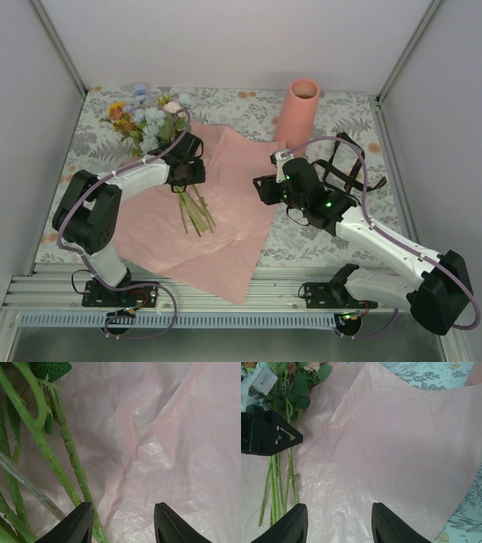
Tell me the sideways offset of the stems at x=275, y=478 relative to the end effector.

left: 132 millimeters

How much more forward travel do the fingers need to be level with the stems at x=275, y=478?

approximately 192 millimeters

